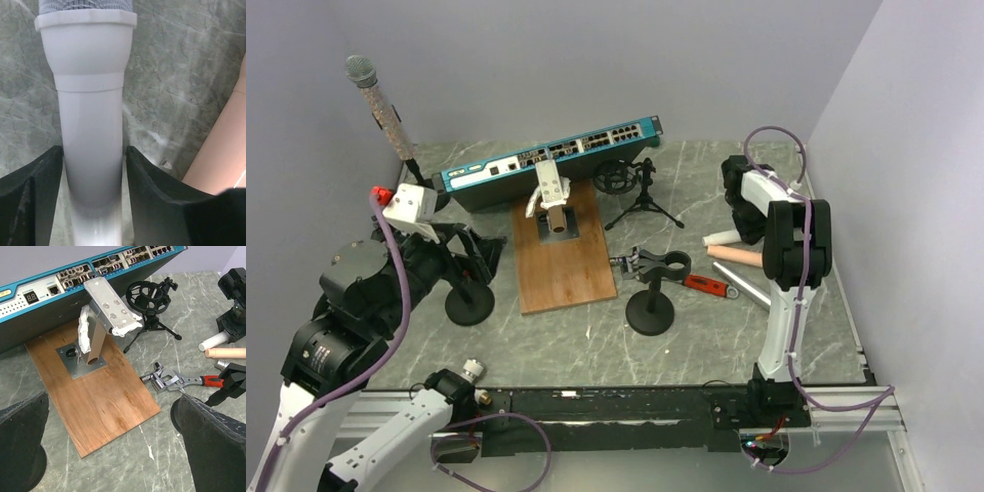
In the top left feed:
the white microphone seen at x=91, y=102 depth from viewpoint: 4.3 inches
